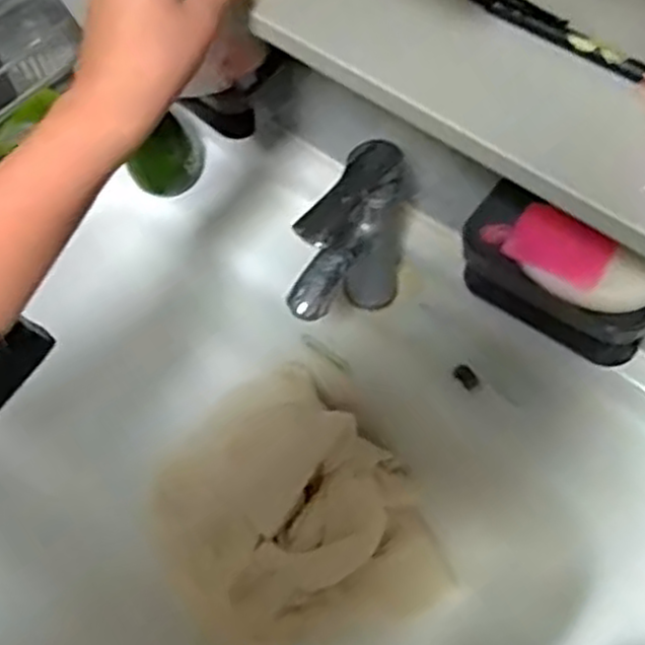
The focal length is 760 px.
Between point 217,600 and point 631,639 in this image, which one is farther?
point 217,600

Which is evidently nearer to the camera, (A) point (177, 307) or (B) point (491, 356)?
(B) point (491, 356)

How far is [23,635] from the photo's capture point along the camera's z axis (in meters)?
0.638

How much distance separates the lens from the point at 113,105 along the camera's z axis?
358 mm

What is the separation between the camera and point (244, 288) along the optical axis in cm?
72.9

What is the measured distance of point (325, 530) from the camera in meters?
0.665

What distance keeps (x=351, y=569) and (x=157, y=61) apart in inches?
18.12

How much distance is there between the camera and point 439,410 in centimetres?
67.9

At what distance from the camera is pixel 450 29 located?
0.436 metres

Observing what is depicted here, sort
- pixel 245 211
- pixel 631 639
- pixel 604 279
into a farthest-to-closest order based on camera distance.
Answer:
pixel 245 211, pixel 631 639, pixel 604 279

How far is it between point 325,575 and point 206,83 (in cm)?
41.6

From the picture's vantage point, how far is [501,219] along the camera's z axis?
0.501m

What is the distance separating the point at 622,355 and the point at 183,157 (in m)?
0.436

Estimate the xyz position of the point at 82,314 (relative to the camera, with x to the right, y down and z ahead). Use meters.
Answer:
(-0.250, -0.008, 0.803)

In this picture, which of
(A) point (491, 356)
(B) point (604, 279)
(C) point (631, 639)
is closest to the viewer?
(B) point (604, 279)

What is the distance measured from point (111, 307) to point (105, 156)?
0.458 metres

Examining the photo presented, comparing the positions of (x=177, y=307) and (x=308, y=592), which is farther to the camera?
(x=177, y=307)

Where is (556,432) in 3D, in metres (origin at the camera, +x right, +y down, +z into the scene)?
(0.199, 0.093, 0.650)

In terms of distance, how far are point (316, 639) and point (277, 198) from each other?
0.394 metres

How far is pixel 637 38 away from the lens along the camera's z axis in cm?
40.2

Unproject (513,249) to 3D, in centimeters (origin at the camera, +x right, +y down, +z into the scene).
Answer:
(11.9, -4.5, 47.2)

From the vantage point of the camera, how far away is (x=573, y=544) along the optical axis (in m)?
0.621

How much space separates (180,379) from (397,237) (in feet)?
0.883
